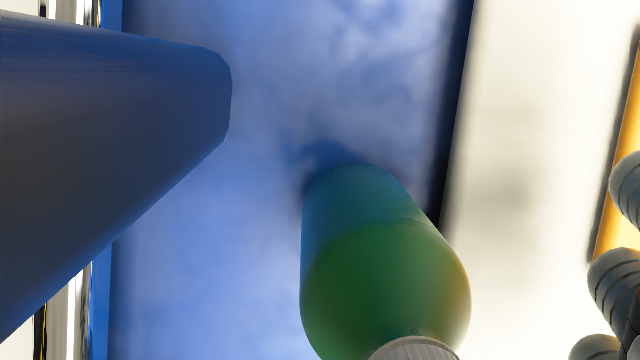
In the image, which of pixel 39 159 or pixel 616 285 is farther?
pixel 616 285

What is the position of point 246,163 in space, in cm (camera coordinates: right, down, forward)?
(-3.8, -0.8, 29.2)

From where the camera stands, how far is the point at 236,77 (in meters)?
0.283

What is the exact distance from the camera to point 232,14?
0.277m

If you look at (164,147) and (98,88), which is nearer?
(98,88)

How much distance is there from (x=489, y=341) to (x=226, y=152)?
6.33 inches

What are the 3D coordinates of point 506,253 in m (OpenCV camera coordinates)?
(0.088, 0.035, 0.268)

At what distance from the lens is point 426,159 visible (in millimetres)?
293

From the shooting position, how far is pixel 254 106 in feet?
0.938

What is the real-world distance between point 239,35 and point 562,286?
198 mm

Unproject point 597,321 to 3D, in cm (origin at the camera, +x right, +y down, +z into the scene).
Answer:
(13.5, 6.9, 27.6)

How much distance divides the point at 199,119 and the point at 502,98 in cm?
13.9

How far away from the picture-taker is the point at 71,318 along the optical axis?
0.868ft

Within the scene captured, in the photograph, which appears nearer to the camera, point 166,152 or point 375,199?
point 166,152

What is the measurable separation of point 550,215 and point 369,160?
9.1cm

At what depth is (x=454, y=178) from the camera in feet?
0.862

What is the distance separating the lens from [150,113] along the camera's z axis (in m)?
0.126

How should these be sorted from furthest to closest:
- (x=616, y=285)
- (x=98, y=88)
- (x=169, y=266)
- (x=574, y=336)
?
(x=169, y=266)
(x=574, y=336)
(x=616, y=285)
(x=98, y=88)

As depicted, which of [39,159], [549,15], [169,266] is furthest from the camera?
[169,266]

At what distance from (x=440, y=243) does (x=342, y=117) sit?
127 mm

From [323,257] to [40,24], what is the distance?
0.109 m

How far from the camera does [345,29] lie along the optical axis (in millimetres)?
280

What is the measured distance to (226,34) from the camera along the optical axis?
0.279 meters
